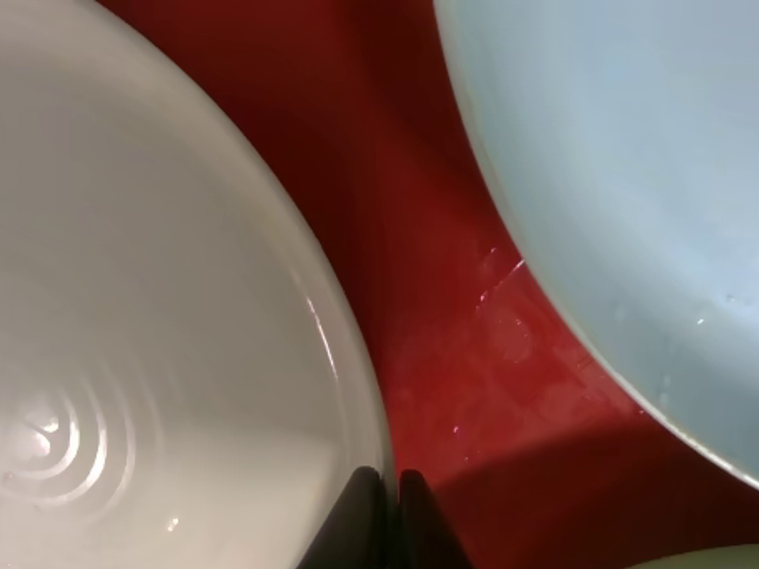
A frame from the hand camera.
Given the wrist camera frame, should the end effector be moved up or down to point directly at the red tray at (441, 300)? -> up
How far does the hand need to go straight ahead to be even with the red tray at (441, 300), in inches? -> 0.8
how far should the hand go to the side and up or down to be in front of the blue plate at (691, 218)
Answer in inches. -> right: 1.8 / up: 1.9
Please report the left/right offset of the red tray at (441, 300) from the gripper. Answer in inches. -> right: 0.4
How far ahead of your fingertips is the blue plate at (691, 218), counting only the way the gripper faces, in inches? -> 0.3
